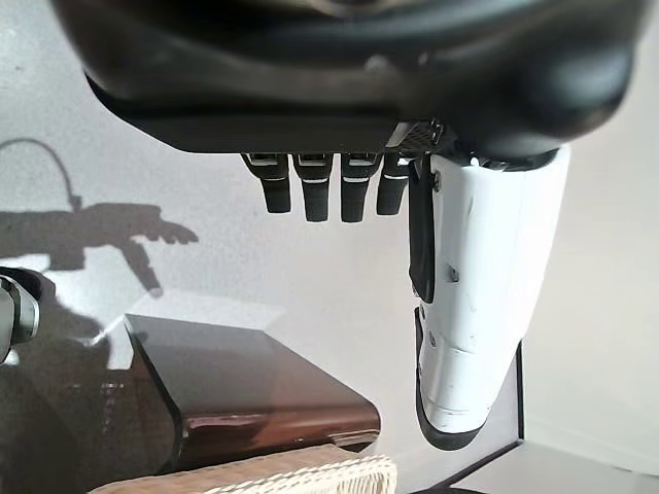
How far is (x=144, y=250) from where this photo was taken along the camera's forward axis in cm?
50.9

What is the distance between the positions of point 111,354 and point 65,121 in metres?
0.329

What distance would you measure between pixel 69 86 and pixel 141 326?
1.131 ft

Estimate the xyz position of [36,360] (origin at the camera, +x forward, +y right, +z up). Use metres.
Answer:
(0.422, -0.382, -0.151)

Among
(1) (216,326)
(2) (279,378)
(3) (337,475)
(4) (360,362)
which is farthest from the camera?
(4) (360,362)

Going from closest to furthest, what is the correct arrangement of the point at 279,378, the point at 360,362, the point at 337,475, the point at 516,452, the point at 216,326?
the point at 337,475, the point at 279,378, the point at 216,326, the point at 360,362, the point at 516,452

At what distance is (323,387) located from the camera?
0.400 meters

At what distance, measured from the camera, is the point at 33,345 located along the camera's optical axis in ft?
1.381

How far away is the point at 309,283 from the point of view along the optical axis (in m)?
0.710

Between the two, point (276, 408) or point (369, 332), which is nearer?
point (276, 408)

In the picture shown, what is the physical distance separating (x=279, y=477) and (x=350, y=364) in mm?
549

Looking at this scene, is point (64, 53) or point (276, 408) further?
point (64, 53)

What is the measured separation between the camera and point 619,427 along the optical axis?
0.983 metres

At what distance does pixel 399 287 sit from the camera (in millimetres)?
905

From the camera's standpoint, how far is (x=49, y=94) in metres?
0.445

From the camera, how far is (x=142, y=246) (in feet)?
1.665

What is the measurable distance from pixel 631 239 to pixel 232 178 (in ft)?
3.758

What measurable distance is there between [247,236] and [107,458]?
38.2 cm

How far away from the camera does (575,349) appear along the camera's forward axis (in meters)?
1.077

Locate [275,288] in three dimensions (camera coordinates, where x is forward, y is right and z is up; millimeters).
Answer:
(655, -123, -92)

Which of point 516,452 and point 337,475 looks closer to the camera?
point 337,475

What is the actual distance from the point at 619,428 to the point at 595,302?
1.223 ft

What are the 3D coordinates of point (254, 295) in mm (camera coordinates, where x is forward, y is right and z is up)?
(625, -156, -101)
